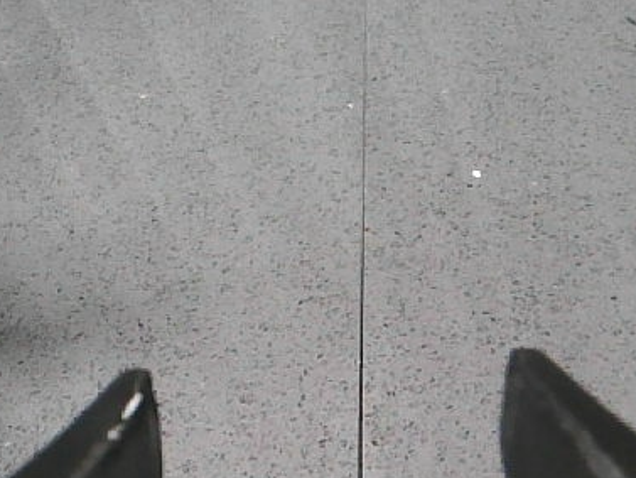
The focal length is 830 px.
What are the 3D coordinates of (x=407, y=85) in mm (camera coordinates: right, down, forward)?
(56, -96, 515)

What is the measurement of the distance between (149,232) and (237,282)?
0.071 meters

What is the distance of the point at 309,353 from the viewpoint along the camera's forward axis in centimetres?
40.7

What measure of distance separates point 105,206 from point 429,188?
0.195 metres

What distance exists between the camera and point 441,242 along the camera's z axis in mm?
434

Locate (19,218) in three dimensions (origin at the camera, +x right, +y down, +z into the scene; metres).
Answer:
(-0.182, -0.013, 0.510)

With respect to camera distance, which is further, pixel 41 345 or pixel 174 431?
pixel 41 345

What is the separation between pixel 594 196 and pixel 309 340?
0.543 ft

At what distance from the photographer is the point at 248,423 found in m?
0.391

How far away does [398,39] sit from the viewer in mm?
545

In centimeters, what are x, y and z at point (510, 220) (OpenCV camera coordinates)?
(10.0, -1.0, 43.3)

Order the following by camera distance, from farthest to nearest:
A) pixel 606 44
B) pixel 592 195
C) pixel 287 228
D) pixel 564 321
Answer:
pixel 606 44 > pixel 287 228 > pixel 592 195 > pixel 564 321

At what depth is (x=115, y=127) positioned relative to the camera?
548mm

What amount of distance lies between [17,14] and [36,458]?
25.33 inches

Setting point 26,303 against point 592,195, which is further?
point 26,303

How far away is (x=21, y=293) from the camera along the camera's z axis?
0.472 meters

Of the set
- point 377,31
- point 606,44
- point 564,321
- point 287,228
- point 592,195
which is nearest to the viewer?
point 564,321

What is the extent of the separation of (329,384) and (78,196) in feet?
0.707

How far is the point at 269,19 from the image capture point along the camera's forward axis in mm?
589

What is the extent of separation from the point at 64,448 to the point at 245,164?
41.5cm

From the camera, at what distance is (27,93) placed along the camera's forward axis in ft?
1.942

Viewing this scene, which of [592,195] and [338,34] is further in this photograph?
[338,34]

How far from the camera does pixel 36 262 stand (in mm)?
485
